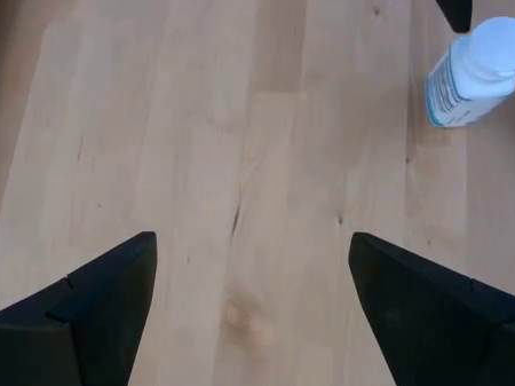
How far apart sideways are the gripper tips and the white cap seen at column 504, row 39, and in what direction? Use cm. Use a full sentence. The lateral shift required before the jaws line up with the white cap seen at column 504, row 39 is 17.2cm right.
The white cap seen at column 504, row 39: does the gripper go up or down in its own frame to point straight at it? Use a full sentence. In gripper coordinates, pointing straight at the white cap seen at column 504, row 39 requires the gripper to move up.
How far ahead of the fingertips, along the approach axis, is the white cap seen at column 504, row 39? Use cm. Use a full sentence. Along where the gripper points, the separation between its tips and the white cap seen at column 504, row 39 is 15.7cm.
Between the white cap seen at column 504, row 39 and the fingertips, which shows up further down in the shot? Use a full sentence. In the shot, the fingertips appear further down.
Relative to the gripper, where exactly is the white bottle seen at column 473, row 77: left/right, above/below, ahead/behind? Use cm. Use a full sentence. Getting the fingertips onto the white bottle seen at column 473, row 77 requires moving 16.0cm right, 4.3cm up and 16.1cm forward.
